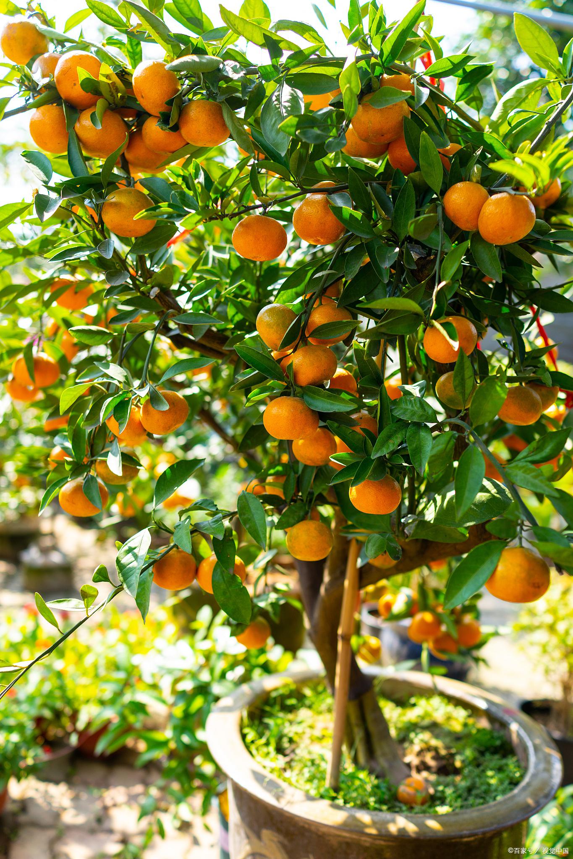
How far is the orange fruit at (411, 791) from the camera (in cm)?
82.5
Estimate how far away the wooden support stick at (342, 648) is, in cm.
76.8
